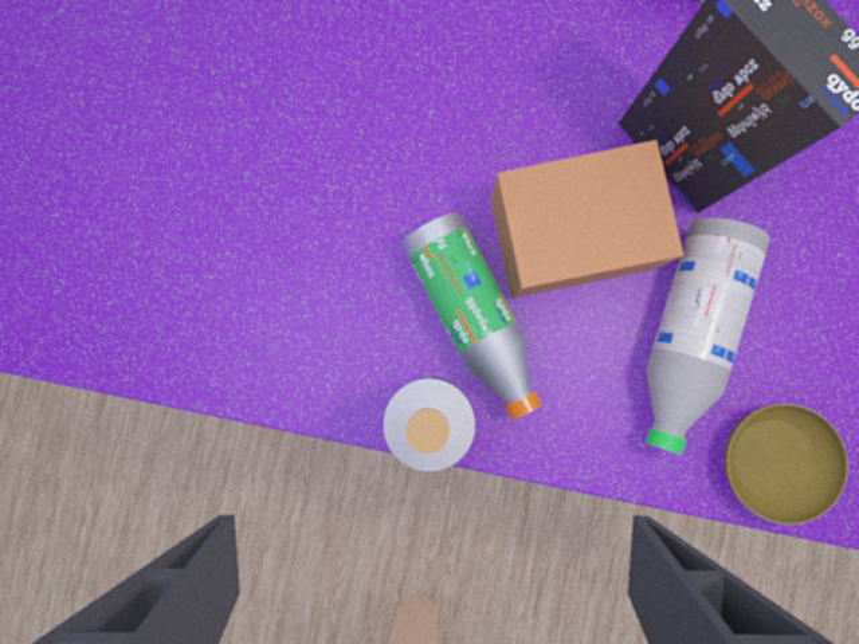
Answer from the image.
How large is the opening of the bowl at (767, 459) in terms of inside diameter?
around 99 millimetres
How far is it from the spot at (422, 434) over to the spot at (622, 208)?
around 241 millimetres
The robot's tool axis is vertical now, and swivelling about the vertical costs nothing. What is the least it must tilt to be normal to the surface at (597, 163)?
around 0 degrees
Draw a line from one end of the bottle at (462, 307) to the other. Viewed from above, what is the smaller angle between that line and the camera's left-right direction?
around 63 degrees
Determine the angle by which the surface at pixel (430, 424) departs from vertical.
around 90 degrees
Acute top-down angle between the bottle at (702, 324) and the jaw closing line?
around 72 degrees
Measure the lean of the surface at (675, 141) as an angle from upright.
around 0 degrees
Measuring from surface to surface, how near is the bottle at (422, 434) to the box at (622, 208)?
around 94 millimetres
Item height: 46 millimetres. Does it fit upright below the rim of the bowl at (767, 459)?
no
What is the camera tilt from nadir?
around 4 degrees
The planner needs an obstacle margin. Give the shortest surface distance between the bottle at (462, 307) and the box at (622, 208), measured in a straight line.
around 9 millimetres
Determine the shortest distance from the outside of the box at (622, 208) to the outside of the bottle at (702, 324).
around 14 millimetres
